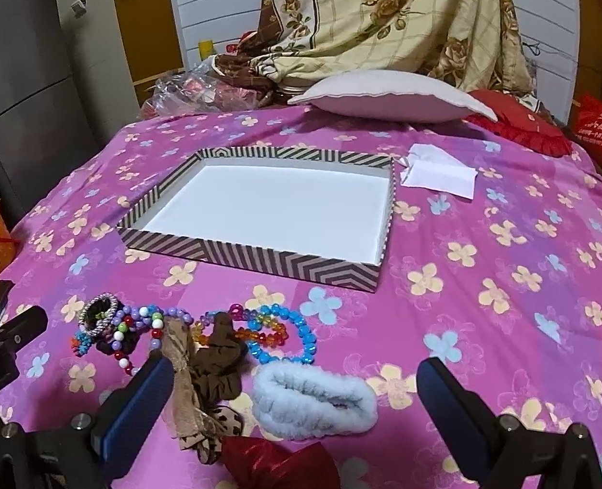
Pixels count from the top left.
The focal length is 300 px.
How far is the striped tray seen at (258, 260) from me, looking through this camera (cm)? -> 28.6
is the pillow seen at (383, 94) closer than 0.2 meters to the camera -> No.
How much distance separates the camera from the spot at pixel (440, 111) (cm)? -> 52.4
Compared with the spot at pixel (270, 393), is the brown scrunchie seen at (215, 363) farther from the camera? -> Yes.
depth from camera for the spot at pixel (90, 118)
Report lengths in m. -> 1.345
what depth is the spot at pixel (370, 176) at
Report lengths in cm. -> 42.9
